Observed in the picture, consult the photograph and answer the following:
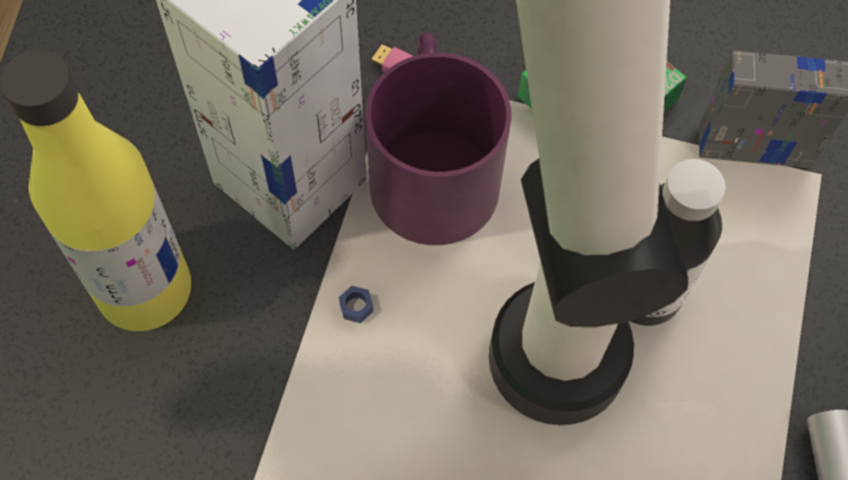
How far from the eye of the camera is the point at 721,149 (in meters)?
0.738

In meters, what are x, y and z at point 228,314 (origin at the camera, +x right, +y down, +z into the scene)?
(-0.122, 0.046, 0.696)

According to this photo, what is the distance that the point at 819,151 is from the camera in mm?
727

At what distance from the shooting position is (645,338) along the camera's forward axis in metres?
0.692

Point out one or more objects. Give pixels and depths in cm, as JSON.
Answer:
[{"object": "bottle", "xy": [96, 198], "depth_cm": 55.5}, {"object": "mug", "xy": [436, 135], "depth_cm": 75.0}]

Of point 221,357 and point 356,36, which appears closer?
point 356,36

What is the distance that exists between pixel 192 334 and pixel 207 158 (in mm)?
111

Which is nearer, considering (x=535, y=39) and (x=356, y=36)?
(x=535, y=39)

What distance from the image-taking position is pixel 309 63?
57.3 centimetres

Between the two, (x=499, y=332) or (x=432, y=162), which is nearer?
(x=499, y=332)

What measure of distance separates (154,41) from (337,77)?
0.767 feet

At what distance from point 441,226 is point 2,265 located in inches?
11.02

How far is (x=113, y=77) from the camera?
0.772 metres

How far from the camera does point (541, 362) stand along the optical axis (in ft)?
2.078

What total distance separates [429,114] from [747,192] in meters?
0.217

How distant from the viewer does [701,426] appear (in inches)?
26.30

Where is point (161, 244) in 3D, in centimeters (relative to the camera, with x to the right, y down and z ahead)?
(-14.7, 0.3, 62.6)

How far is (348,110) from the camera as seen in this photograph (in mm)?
647
